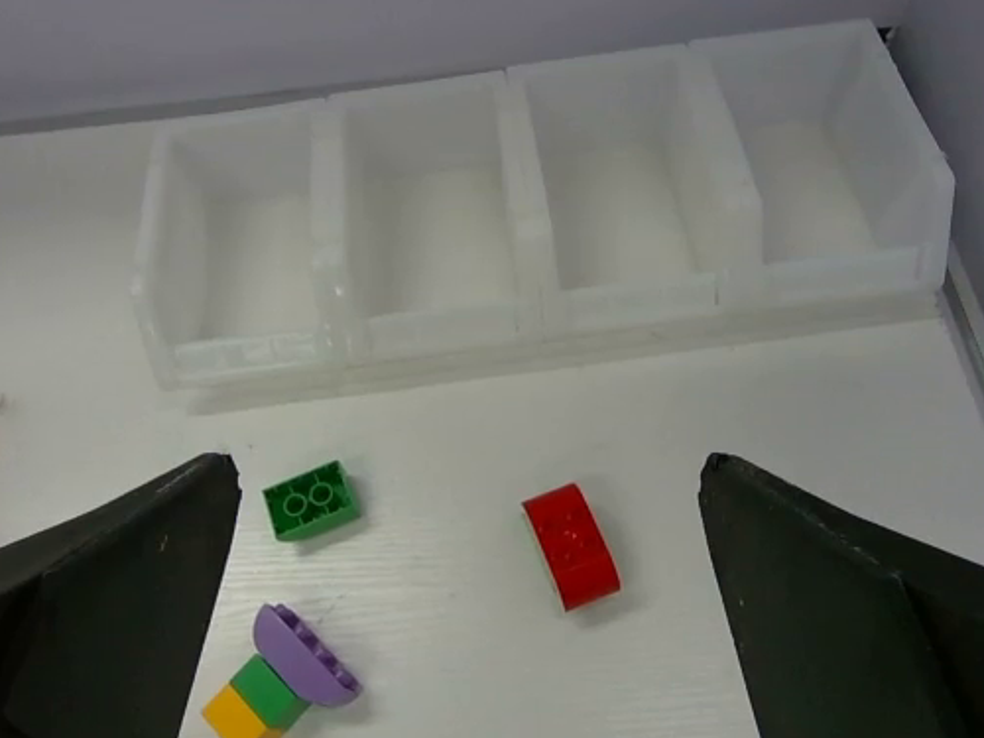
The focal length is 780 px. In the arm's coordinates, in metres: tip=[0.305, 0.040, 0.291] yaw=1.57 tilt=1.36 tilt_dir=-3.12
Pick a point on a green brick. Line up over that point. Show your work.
Green brick: pixel (258, 681)
Spot straight below the gripper: (525, 675)
Offset right in the image ≈ -0.132 m
Offset up in the image ≈ -0.007 m
Image right, in the arm's axes = (cos(yaw), sin(yaw)) = (cos(1.57), sin(1.57)) = (0.001, 1.000)
Image up, in the arm's axes = (-sin(yaw), cos(yaw)) = (-1.000, 0.001)
Move = offset right × image right + offset up × image up = -0.132 × (0.001, 1.000) + (-0.007) × (-1.000, 0.001) = (0.007, -0.132) m
Goal = tip + move = (0.305, 0.040) + (0.007, -0.132) = (0.312, -0.092) m
Distance to move = √(0.007² + (-0.132)²) = 0.132 m
Already lined up (within 0.02 m)? 0.132 ≥ 0.02, so no
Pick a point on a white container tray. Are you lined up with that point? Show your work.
White container tray: pixel (585, 207)
Spot straight below the gripper: (525, 675)
Offset right in the image ≈ 0.053 m
Offset up in the image ≈ 0.307 m
Image right, in the arm's axes = (cos(yaw), sin(yaw)) = (cos(1.57), sin(1.57)) = (0.001, 1.000)
Image up, in the arm's axes = (-sin(yaw), cos(yaw)) = (-1.000, 0.001)
Move = offset right × image right + offset up × image up = 0.053 × (0.001, 1.000) + 0.307 × (-1.000, 0.001) = (-0.307, 0.053) m
Goal = tip + move = (0.305, 0.040) + (-0.307, 0.053) = (-0.002, 0.093) m
Distance to move = √((-0.307)² + 0.053²) = 0.312 m
Lined up (within 0.02 m)? 0.312 ≥ 0.02, so no
